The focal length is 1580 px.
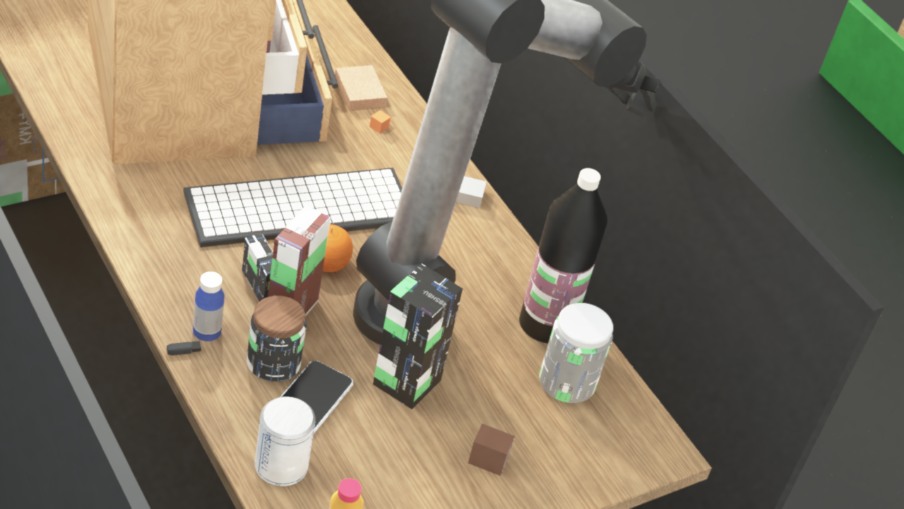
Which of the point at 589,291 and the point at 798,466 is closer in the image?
the point at 798,466

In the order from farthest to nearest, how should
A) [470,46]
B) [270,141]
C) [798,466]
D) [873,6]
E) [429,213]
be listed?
1. [873,6]
2. [270,141]
3. [798,466]
4. [429,213]
5. [470,46]

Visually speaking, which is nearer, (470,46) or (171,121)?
(470,46)

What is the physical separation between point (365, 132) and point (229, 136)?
25.7 centimetres

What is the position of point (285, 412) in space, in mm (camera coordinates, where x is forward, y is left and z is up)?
(2127, 224, -213)

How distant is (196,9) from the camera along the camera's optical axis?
2412 mm

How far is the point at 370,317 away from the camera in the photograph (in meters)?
2.382

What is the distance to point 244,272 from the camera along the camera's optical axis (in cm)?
245.0

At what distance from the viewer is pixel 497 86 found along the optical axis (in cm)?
297.0

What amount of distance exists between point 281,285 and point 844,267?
81.6 centimetres

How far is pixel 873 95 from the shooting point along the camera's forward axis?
4282 millimetres

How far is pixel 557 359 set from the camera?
2319 mm

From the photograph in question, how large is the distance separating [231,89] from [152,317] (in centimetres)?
41.4

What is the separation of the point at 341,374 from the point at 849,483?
1487mm

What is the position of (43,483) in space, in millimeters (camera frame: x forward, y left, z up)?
(2315, 599, -336)

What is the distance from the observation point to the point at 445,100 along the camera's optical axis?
7.011 ft

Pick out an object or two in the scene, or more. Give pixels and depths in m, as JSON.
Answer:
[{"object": "block", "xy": [491, 449], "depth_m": 2.221}, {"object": "can", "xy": [284, 441], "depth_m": 2.102}]

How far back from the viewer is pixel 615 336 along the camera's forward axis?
2.820 metres
